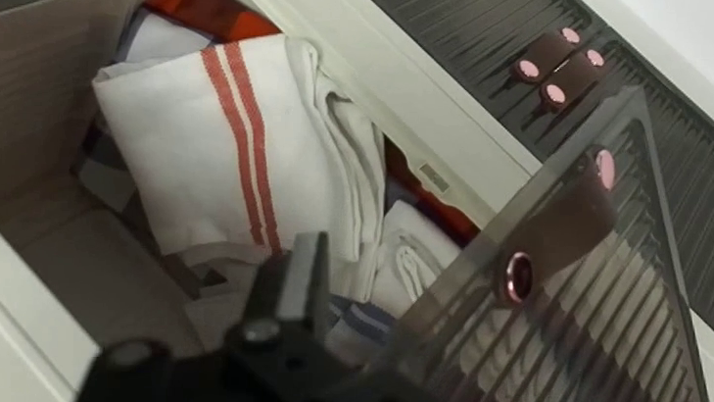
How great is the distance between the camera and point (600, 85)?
0.508 metres

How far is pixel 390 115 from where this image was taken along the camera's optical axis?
402 millimetres

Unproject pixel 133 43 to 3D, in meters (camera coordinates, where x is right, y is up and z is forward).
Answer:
(-0.144, 0.102, 0.467)

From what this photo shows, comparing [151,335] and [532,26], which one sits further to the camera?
[151,335]

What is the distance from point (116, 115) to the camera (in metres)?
0.453

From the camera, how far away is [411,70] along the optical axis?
42.6 cm

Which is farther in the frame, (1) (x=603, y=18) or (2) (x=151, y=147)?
(1) (x=603, y=18)

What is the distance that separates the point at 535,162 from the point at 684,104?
0.203 m

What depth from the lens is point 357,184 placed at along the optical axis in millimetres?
428

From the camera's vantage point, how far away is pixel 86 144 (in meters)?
0.557

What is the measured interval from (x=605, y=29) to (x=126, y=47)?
36.2cm

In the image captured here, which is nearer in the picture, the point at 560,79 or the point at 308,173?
the point at 308,173

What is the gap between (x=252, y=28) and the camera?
17.95 inches

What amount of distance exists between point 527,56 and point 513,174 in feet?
0.364

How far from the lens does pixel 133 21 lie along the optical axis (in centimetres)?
46.8

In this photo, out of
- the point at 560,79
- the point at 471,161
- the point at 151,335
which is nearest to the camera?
the point at 471,161

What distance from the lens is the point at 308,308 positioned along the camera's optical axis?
0.419ft

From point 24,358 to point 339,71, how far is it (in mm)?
232

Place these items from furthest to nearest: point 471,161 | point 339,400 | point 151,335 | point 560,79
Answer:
point 151,335
point 560,79
point 471,161
point 339,400

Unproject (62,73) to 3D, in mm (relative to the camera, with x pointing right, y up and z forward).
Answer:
(-184, 81, 456)

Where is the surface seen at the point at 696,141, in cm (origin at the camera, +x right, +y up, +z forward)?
(25.4, 4.4, 52.7)

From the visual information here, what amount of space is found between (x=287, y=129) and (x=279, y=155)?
0.018 m

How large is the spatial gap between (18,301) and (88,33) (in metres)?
0.240
